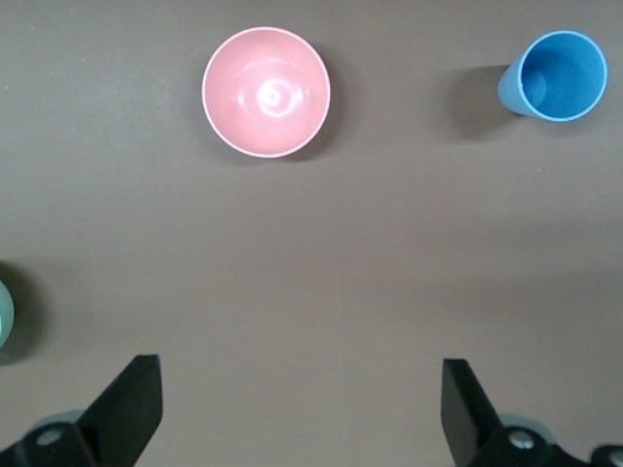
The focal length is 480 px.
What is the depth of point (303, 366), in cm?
58.8
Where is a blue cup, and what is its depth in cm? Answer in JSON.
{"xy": [555, 82], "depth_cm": 52.3}
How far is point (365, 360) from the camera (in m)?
0.58
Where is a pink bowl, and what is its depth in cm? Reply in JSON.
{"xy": [265, 78], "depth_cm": 53.9}
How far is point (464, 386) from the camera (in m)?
0.13
